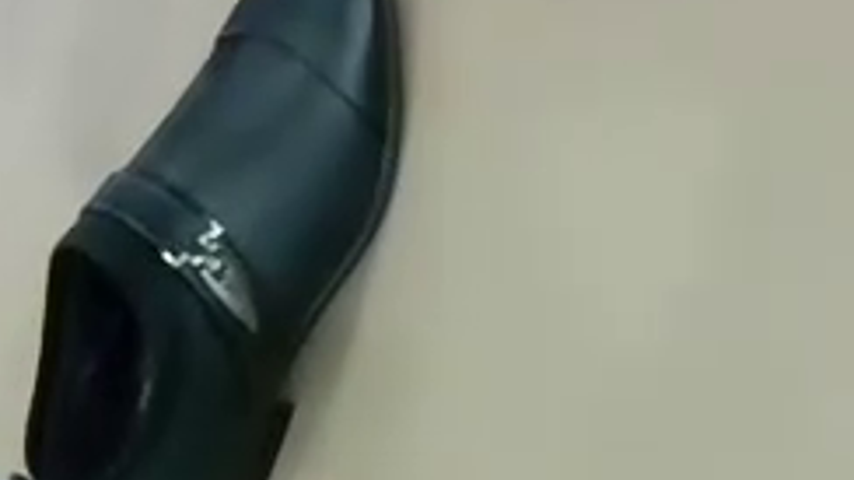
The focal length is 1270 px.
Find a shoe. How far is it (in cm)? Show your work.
Position in the image: (204, 261)
Opposite edges: (116, 176), (344, 275)
Size in pixels = √((344 − 116)² + (275 − 176)²) = 249 px
Actual size ≈ 9.7 cm
Distance = focal length × actual size ÷ size in pixels = 1270 × 9.7 ÷ 249 = 49.5 cm
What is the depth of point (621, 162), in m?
0.46
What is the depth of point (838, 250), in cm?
40.9
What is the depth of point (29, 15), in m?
0.65
